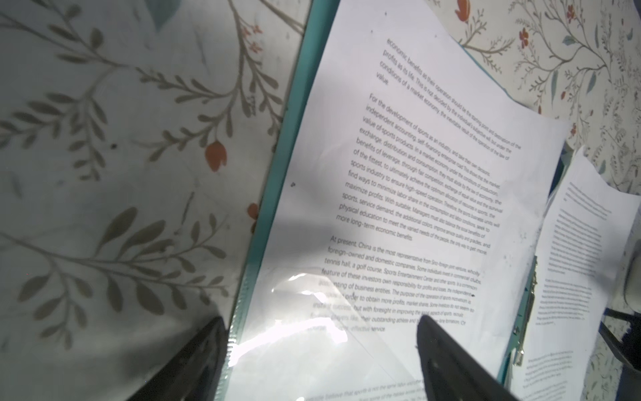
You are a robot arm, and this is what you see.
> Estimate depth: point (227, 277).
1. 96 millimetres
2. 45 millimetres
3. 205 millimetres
1.
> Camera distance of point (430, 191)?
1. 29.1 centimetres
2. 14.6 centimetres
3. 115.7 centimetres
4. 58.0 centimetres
2.
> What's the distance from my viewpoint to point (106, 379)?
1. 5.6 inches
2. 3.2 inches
2.
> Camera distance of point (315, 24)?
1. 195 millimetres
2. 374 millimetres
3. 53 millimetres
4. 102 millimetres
4.
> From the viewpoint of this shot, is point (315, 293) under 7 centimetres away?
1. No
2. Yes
1.
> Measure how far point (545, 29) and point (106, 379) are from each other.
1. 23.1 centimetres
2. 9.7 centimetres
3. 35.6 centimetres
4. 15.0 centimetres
3.
